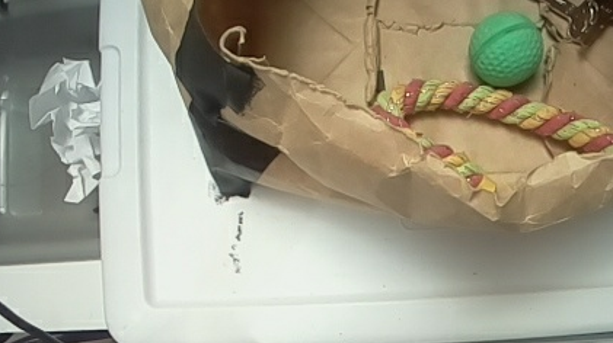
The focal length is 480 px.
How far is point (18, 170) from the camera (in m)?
0.298
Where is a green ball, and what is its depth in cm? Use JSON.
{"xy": [505, 51], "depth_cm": 25.5}
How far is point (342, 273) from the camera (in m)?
0.279
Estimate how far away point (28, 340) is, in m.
0.294
